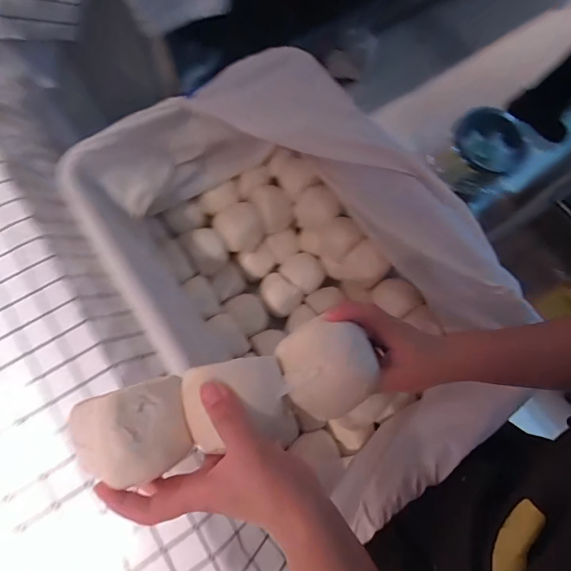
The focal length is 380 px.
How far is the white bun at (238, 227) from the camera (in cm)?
71.0
